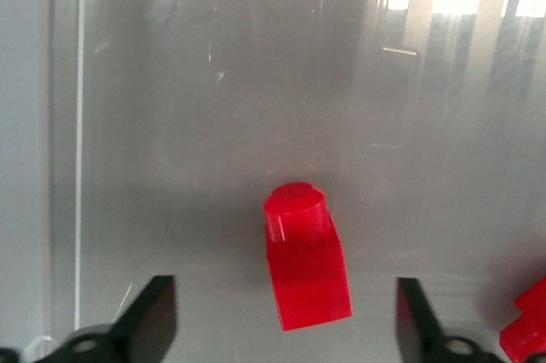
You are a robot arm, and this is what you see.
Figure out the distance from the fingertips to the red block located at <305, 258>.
Close to 26 millimeters.
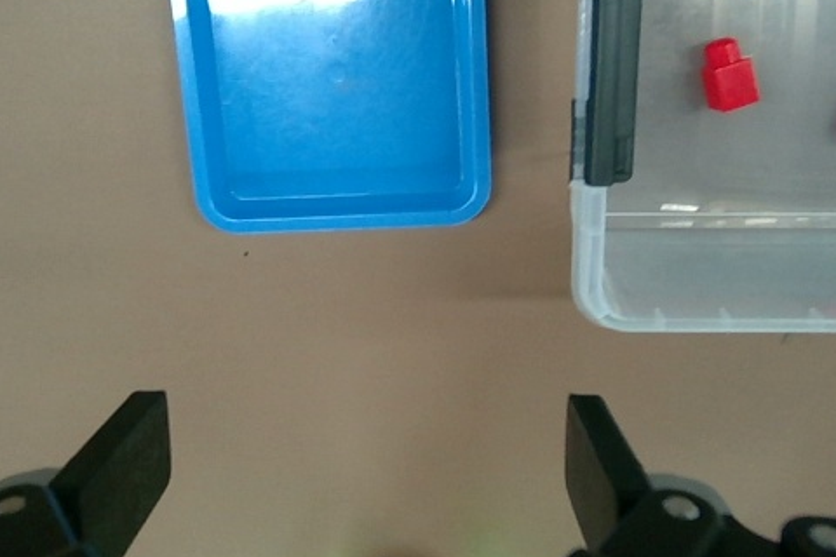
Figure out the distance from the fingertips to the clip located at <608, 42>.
Close to 323 millimeters.
